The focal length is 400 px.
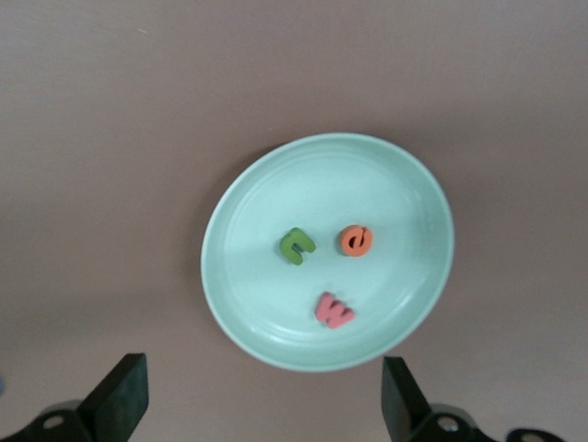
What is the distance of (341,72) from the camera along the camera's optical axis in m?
0.291

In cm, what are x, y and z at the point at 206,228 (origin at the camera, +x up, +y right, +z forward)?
(-0.6, -6.8, 31.3)

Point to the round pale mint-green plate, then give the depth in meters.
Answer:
(416,208), 0.323 meters

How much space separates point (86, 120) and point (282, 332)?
224 millimetres

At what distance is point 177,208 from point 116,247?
0.057 meters

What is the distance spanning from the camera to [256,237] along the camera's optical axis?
0.314 metres

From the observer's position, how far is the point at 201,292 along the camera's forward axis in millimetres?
330

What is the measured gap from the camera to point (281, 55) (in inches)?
11.04

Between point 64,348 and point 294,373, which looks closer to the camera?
point 64,348

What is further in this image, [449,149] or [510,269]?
[510,269]

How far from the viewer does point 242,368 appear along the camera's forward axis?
0.361 meters

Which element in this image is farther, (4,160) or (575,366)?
(575,366)

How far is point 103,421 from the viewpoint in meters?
0.116

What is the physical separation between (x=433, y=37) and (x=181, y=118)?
194mm

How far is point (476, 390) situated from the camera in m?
0.415

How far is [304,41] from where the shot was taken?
28.0cm

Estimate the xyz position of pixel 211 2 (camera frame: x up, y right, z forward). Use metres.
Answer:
(0.145, -0.055, 0.263)

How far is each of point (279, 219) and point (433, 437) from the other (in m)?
0.225
